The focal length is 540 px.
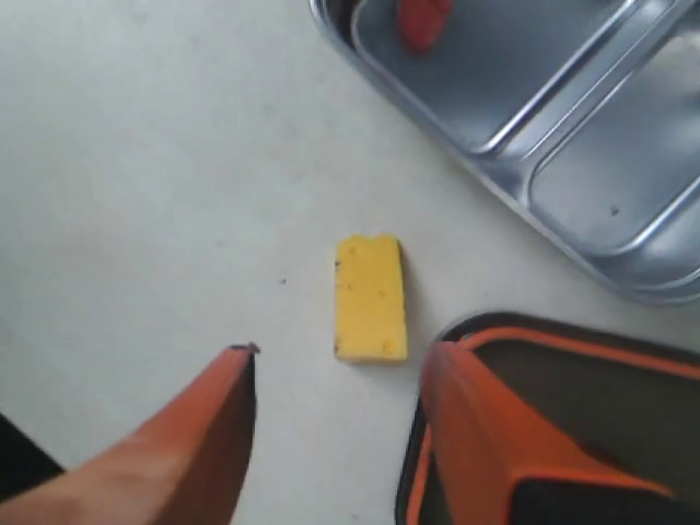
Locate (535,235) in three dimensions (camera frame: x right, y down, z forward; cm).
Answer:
(9.7, -0.2, 27.9)

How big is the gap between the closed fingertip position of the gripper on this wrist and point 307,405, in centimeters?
18.3

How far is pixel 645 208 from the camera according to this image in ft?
0.90

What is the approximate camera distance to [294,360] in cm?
29.1

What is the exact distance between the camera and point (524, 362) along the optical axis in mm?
279

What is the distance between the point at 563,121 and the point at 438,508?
0.21 metres

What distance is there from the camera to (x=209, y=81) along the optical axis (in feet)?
0.93

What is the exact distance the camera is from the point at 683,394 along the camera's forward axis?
0.28 m

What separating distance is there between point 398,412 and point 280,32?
0.21 meters

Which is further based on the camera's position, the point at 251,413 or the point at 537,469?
the point at 251,413

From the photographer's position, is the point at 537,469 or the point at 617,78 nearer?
the point at 537,469

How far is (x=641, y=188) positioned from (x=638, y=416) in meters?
0.12

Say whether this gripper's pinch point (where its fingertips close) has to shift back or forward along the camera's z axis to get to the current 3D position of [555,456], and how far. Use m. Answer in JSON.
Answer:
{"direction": "back", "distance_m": 0.045}

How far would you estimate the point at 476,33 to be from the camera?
0.903 feet

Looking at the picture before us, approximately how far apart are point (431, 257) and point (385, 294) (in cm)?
3.9

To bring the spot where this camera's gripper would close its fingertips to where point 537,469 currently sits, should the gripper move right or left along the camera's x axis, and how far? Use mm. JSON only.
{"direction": "right", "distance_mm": 25}

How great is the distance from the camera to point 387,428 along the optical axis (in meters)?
0.29

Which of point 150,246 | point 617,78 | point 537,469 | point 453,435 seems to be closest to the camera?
point 537,469

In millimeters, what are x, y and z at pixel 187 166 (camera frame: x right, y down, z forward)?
(-86, -39, 288)

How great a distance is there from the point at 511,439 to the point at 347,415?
222 mm

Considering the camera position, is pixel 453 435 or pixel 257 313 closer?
pixel 453 435

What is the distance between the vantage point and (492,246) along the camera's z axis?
0.28 m

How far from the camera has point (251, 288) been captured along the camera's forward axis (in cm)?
29.0

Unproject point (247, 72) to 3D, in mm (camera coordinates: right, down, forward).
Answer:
(-52, -88, 283)

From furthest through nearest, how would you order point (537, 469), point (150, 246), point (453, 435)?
point (150, 246), point (453, 435), point (537, 469)

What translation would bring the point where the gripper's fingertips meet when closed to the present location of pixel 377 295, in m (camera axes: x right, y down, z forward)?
(0.015, -0.005, 0.139)

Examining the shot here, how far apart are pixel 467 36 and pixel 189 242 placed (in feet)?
0.59
